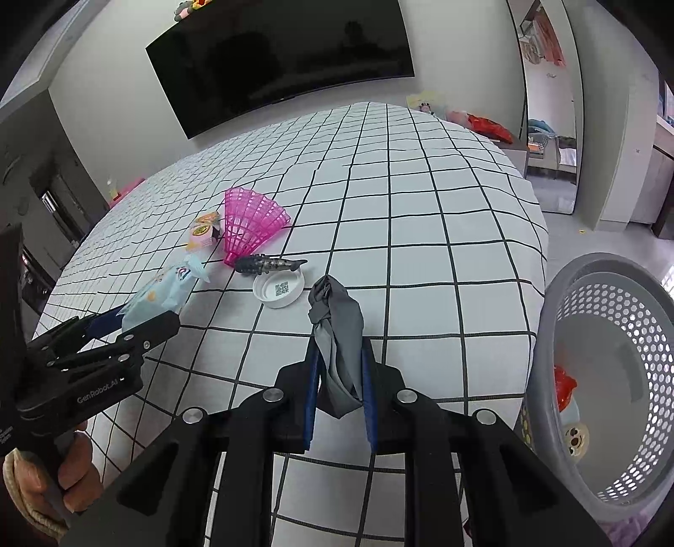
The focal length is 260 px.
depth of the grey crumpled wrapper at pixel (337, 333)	0.11 metres
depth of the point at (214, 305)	0.21 metres
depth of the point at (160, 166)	1.51 metres
